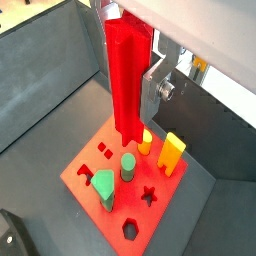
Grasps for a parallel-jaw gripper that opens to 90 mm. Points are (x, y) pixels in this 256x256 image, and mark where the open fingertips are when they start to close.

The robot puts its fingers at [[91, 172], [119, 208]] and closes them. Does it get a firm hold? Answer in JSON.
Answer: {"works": true}

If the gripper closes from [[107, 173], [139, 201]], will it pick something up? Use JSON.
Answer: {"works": false, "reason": "slips"}

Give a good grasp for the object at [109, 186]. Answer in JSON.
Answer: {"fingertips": [[87, 194], [119, 183]]}

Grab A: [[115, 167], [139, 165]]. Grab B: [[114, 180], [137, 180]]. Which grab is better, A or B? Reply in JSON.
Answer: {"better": "A", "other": "blocked"}

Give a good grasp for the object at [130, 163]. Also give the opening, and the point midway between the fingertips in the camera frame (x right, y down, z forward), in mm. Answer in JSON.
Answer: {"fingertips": [[116, 168], [138, 169]], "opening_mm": 51, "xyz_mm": [6, 74, 371]}

